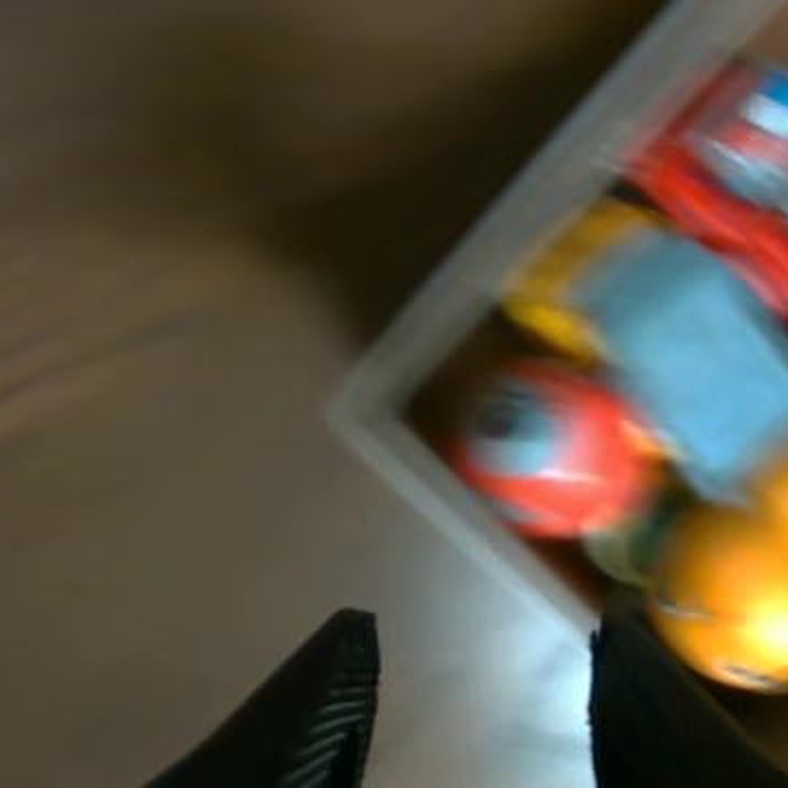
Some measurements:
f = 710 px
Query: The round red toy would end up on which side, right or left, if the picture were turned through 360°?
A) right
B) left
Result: A
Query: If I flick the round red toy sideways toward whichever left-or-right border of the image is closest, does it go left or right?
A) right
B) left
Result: A
